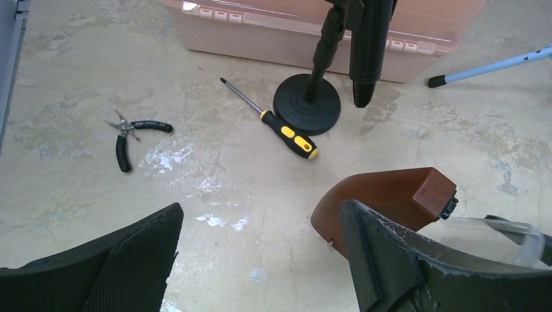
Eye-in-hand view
> Determine whether the spot at (282,118) is positioned at a distance of less than 100 cm from the camera. Return a boolean.
true
> Determine whether the spot at (388,198) is positioned at a distance of less than 10 cm from the camera. Return a boolean.
false
> Determine whether the spot at (113,295) is positioned at a distance of less than 4 cm from the camera. Return a boolean.
false
